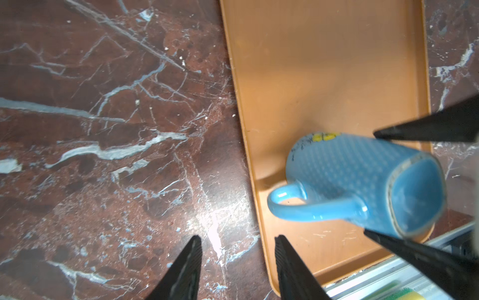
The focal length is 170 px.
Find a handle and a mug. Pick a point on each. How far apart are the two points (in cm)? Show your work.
Handle: at (346, 206), depth ≈ 11.8 cm
Mug: at (368, 181), depth ≈ 11.4 cm
Gap in the image plane ≈ 2.1 cm
Depth gap = 11.8 - 11.4 = 0.4 cm
Straight-line distance = sqrt(gap in the image plane^2 + depth gap^2) = sqrt(2.1^2 + 0.4^2) = 2.1 cm
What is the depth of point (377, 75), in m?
0.224
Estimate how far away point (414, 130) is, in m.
0.118
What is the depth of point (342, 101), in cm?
21.5
